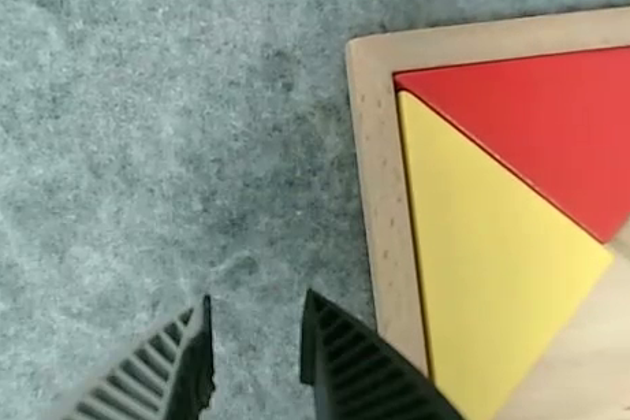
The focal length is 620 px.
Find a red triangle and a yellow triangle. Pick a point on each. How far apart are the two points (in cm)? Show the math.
Red triangle: at (569, 112), depth ≈ 15.7 cm
Yellow triangle: at (487, 261), depth ≈ 15.5 cm
Gap in the image plane ≈ 4.3 cm
Depth gap = 15.7 − 15.5 = 0.2 cm
Distance = √(gap in the image plane² + depth gap²) = √(4.3² + 0.2²) = 4.3 cm
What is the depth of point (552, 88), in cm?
15.7
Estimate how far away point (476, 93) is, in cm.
15.6
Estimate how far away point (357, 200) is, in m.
0.16
